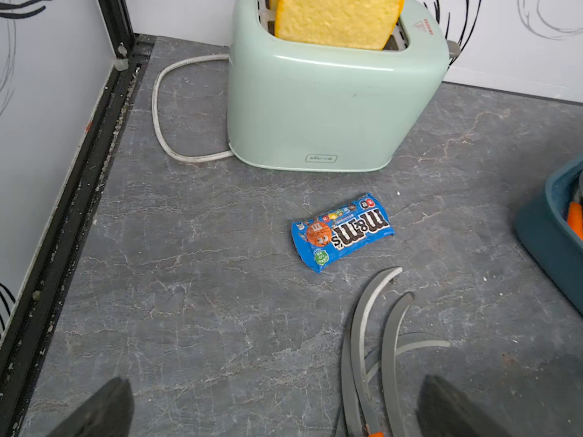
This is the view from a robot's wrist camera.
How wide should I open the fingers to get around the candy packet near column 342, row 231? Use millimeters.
53 mm, roughly.
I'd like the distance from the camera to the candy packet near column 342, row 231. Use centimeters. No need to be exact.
The candy packet near column 342, row 231 sits about 37 cm away.
